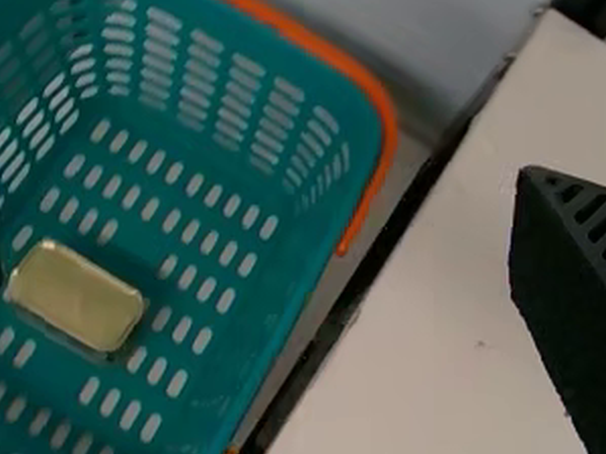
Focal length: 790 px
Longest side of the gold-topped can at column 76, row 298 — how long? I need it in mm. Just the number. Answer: 94
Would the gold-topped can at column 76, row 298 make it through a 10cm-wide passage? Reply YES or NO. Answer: YES.
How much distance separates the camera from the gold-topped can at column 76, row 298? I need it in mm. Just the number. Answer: 560
